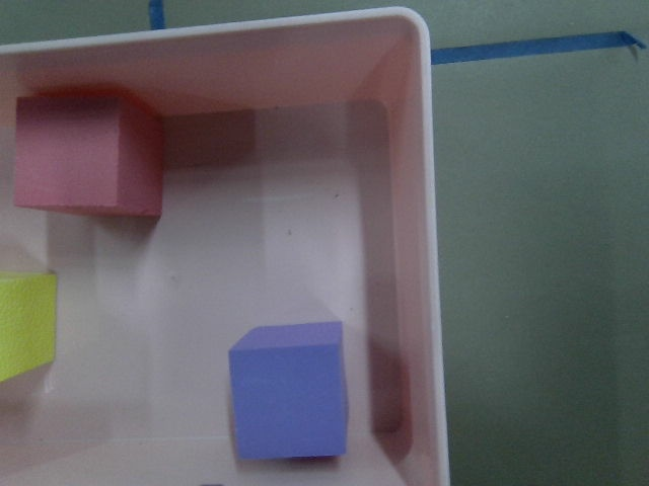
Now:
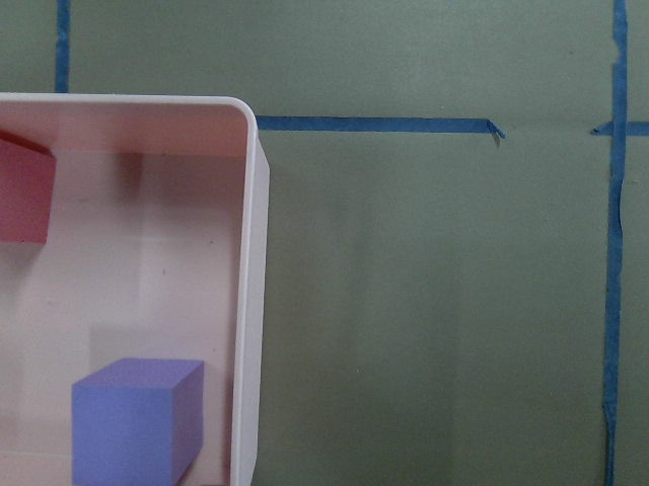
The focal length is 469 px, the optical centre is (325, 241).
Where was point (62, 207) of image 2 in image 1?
[174, 175]
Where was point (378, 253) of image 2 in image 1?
[518, 188]
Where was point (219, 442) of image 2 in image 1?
[367, 406]
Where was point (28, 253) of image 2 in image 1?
[144, 228]
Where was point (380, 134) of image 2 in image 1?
[507, 60]
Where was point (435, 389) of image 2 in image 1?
[594, 327]
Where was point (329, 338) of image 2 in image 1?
[473, 285]
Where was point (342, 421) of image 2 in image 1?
[496, 371]
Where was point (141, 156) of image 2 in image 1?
[253, 112]
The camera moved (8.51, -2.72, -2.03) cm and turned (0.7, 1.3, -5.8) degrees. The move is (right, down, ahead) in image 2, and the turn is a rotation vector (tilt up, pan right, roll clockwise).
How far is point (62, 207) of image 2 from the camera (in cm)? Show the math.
Match in image 1: (174, 175)
Lens distortion: small
Corrected for the turn = (174, 175) rotated by (-0.7, -1.3, 5.8) degrees = (170, 165)
Disparity in x = 170 - 62 = 108 px
Pixels from centre = 170 - 325 = -155 px
Depth = (focal length * move right - pixels from centre * move ahead) / disparity = (469 * 8.51 - (-155) * (-2.03)) / 108 = (3991.19 - 314.65) / 108 = 3676.54 / 108 = 34.0 cm
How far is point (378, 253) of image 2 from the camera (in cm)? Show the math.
Match in image 1: (518, 188)
Lens distortion: small
Corrected for the turn = (518, 188) rotated by (-0.7, -1.3, 5.8) degrees = (510, 213)
Disparity in x = 510 - 378 = 132 px
Pixels from centre = 510 - 325 = 185 px
Depth = (focal length * move right - pixels from centre * move ahead) / disparity = (469 * 8.51 - 185 * (-2.03)) / 132 = (3991.19 - (-375.55)) / 132 = 4366.74 / 132 = 33.1 cm
